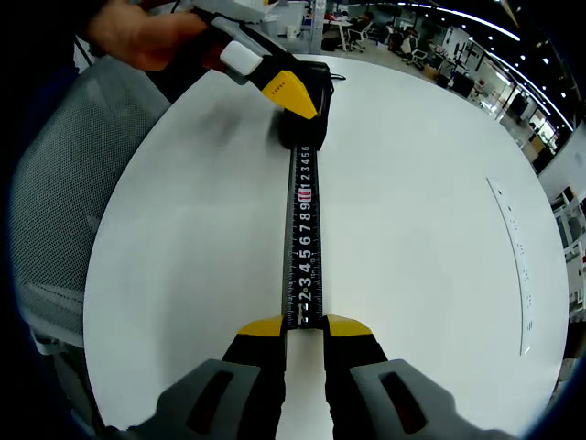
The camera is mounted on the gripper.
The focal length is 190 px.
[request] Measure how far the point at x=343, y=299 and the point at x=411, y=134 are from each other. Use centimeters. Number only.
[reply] 25.0
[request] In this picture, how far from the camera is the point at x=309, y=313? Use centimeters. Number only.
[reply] 11.4
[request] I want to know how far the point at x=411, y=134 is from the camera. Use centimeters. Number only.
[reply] 23.2
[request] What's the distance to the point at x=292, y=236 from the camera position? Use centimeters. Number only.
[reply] 13.5
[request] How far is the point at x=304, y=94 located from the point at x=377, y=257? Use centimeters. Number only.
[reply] 14.7
